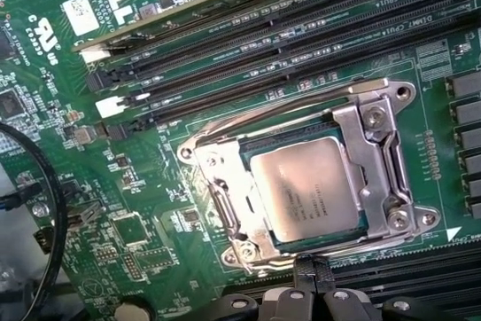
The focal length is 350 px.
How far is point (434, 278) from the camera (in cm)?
15.7
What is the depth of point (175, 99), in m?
0.145
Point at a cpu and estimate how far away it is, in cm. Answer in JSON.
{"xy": [305, 192], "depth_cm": 14.6}
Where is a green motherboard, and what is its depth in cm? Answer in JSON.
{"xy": [115, 205], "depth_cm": 17.1}
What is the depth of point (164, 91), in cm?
14.5
